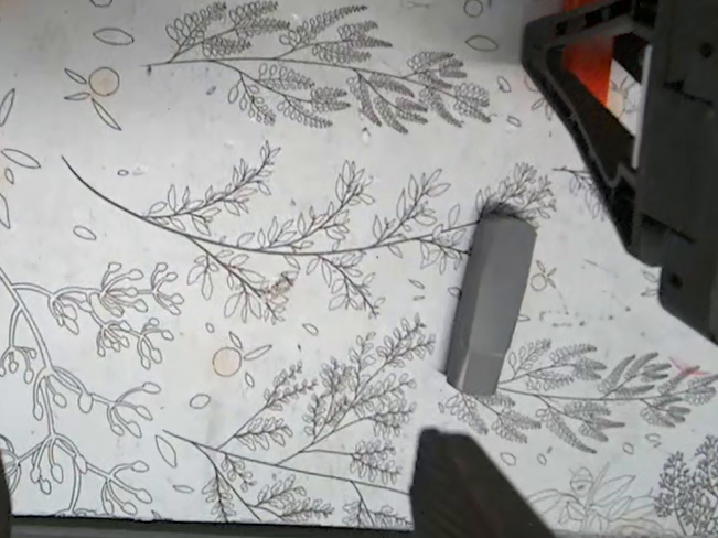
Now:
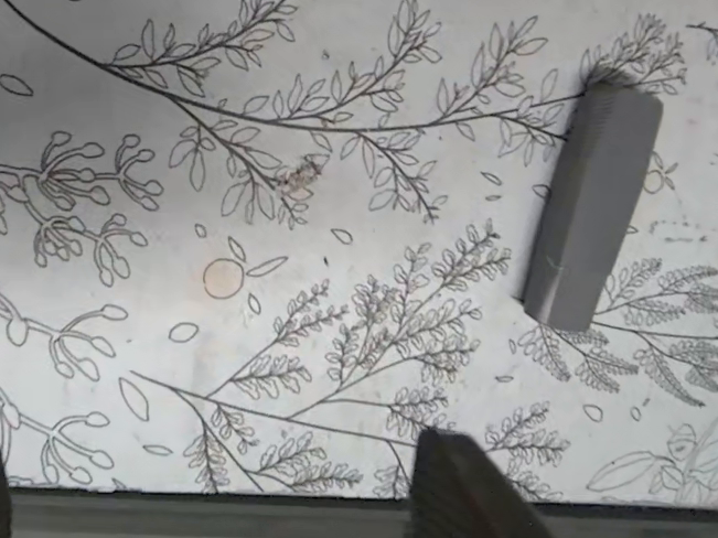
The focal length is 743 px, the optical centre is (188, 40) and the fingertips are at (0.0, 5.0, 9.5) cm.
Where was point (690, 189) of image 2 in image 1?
[568, 286]
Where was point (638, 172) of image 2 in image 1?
[522, 275]
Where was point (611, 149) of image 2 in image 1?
[499, 260]
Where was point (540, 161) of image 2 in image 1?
[451, 270]
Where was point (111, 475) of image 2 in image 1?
[151, 508]
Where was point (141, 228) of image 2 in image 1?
[169, 327]
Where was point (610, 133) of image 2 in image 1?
[497, 249]
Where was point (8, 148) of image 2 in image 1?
[79, 275]
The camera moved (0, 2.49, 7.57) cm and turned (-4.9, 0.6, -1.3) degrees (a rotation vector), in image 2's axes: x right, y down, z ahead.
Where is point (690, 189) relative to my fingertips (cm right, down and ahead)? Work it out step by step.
In image 1: (568, 286)
Lens distortion: small
With the camera's turn undone = (568, 286) rotated by (4.9, -0.6, 1.3) degrees = (544, 224)
Shift in x = 544 − 690 = -146 px
Pixels from centre = 544 − 188 = 356 px
Depth = (focal length × move right − pixels from centre × move ahead) / shift = (743 × 0 − 356 × 7.57) / (-146) = (0 − 2694.92) / (-146) = -2694.92 / (-146) = 18.5 cm
Right of the camera ≈ 12.6 cm
Down from the camera ≈ 3.5 cm
Offset = (right, down, depth) − fingertips = (12.6, 3.5, 18.5) − (0.0, 5.0, 9.5) = (12.6, -1.5, 9.0) cm
Between the fingers? no
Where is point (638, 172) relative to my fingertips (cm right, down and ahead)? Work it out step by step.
In image 1: (522, 275)
Lens distortion: small
With the camera's turn undone = (522, 275) rotated by (4.9, -0.6, 1.3) degrees = (501, 213)
Shift in x = 501 − 638 = -137 px
Pixels from centre = 501 − 188 = 313 px
Depth = (focal length × move right − pixels from centre × move ahead) / shift = (743 × 0 − 313 × 7.57) / (-137) = (0 − 2369.41) / (-137) = -2369.41 / (-137) = 17.3 cm
Right of the camera ≈ 10.5 cm
Down from the camera ≈ 2.9 cm
Offset = (right, down, depth) − fingertips = (10.5, 2.9, 17.3) − (0.0, 5.0, 9.5) = (10.5, -2.1, 7.8) cm
Between the fingers? no
